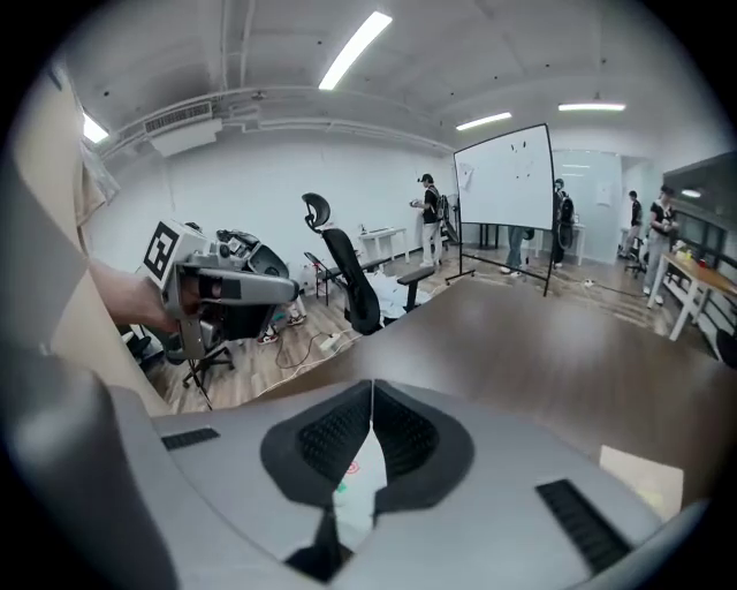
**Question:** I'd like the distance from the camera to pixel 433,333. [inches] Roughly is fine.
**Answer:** about 15 inches

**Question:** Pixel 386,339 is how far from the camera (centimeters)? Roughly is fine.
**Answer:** about 40 centimeters

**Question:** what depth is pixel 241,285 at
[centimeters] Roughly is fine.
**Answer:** about 15 centimeters

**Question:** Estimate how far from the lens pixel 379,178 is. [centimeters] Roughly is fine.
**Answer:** about 334 centimeters

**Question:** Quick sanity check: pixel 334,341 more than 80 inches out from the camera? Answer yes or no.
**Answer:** no

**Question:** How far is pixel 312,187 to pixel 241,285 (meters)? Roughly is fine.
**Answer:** about 3.34 meters

